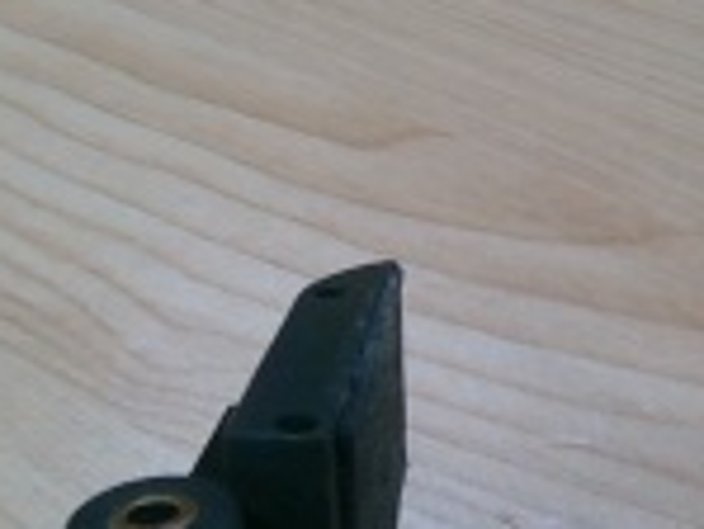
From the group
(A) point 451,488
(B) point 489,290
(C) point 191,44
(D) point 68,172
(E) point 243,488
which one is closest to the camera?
(E) point 243,488

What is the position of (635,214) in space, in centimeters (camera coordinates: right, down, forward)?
(5.3, -0.9, 18.6)

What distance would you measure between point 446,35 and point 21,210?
95 millimetres

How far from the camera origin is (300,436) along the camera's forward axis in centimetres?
7.3

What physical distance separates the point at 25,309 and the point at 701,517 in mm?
111

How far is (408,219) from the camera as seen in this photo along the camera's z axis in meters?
0.187

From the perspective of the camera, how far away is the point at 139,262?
181mm

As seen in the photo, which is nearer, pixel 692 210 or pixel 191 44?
pixel 692 210

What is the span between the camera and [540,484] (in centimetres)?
14.7

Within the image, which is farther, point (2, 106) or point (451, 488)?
point (2, 106)

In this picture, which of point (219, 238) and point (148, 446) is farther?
point (219, 238)

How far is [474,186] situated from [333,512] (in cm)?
12.5

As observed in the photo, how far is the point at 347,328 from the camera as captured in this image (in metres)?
0.091

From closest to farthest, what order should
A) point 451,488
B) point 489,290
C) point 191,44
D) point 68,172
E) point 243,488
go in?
point 243,488 → point 451,488 → point 489,290 → point 68,172 → point 191,44

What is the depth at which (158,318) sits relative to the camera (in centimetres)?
17.2

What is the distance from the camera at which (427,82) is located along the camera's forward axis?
0.215 meters

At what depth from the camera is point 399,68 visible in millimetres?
219

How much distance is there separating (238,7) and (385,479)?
0.537ft

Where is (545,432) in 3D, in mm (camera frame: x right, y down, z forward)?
(30, 26, 153)

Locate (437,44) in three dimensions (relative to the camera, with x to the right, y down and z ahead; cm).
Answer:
(1.9, -4.7, 22.4)

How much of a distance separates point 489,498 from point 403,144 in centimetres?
8.1

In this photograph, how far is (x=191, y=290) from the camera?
176 millimetres

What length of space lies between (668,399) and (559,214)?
0.044 metres
